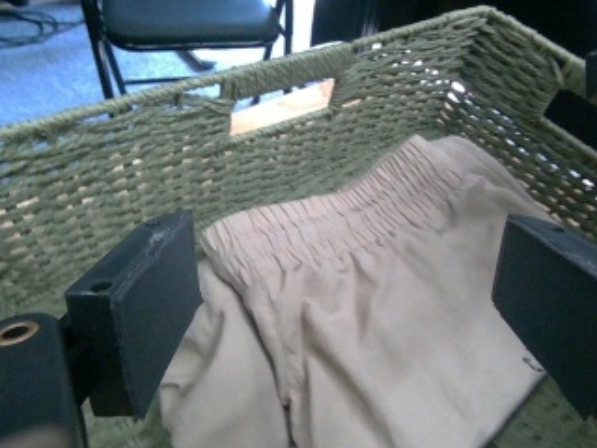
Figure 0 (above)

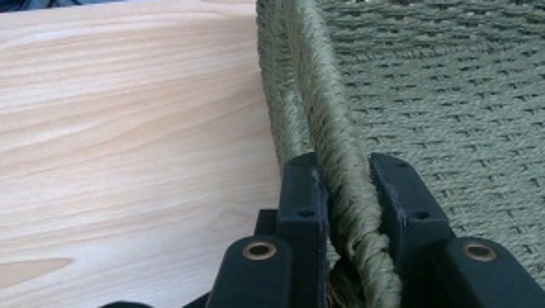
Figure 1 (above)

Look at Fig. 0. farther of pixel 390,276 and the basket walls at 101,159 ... pixel 390,276
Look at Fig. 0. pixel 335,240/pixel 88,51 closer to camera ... pixel 335,240
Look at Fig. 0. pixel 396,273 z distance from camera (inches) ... 9.6
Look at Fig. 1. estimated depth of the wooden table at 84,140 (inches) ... 9.1
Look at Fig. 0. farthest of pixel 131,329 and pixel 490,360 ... pixel 490,360
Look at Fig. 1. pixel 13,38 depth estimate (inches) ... 11.3
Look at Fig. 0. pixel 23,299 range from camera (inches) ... 9.4
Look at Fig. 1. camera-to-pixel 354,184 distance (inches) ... 3.5
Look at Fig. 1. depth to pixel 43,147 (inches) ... 9.0
